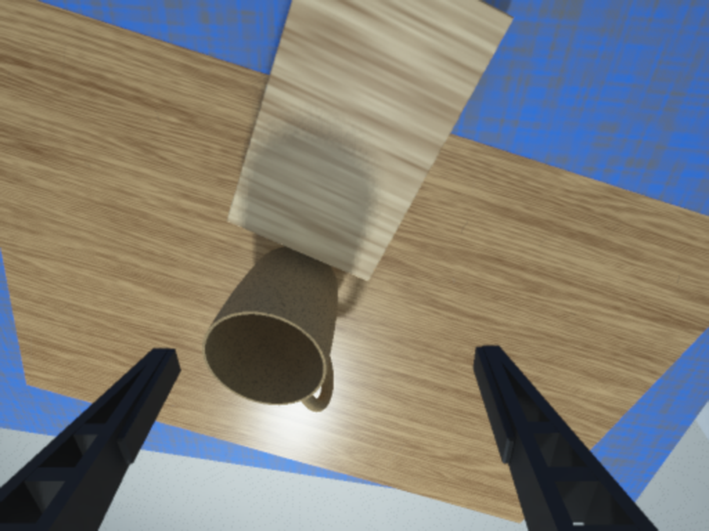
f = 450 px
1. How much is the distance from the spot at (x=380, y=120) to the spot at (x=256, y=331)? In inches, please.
7.4
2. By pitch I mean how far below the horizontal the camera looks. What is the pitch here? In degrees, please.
57
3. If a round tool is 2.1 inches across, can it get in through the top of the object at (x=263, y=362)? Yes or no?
yes
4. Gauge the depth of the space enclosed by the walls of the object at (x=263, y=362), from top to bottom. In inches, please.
3.4
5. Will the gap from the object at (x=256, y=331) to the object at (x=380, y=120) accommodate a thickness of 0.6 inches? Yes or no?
no
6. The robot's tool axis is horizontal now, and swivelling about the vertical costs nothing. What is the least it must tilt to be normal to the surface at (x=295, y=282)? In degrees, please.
3
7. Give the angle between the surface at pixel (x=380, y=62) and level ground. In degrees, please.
0
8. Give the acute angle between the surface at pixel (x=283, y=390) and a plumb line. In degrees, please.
1
